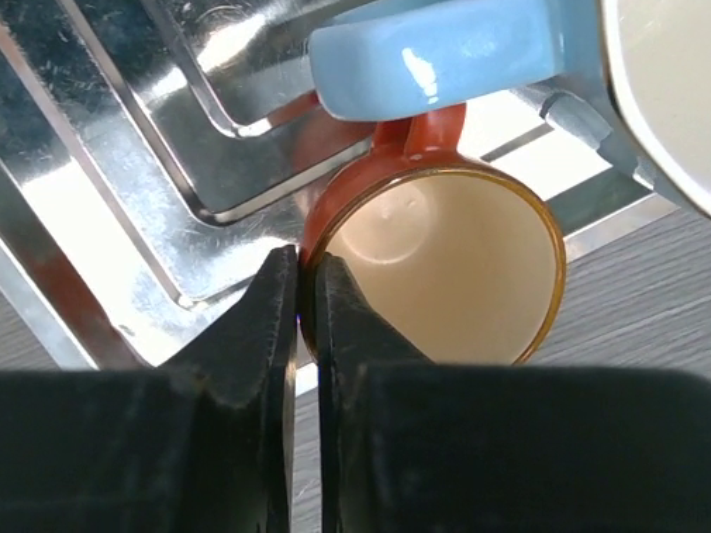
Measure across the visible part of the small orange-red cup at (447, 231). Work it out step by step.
Physical size ≈ 5.8 cm
Edge pixels: (341, 170), (561, 298)
Apparent size = √((561 − 341)² + (298 − 170)²) = 255 px
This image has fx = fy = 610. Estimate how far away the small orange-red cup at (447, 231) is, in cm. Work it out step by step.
Distance from the camera = focal length × physical size / apparent size = 610 × 5.8 / 255 = 13.9 cm
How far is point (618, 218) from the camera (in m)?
0.203
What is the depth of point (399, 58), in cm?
9.0
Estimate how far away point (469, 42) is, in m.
0.088
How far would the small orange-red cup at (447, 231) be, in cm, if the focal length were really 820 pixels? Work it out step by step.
Distance from the camera = focal length × physical size / apparent size = 820 × 5.8 / 255 = 18.7 cm
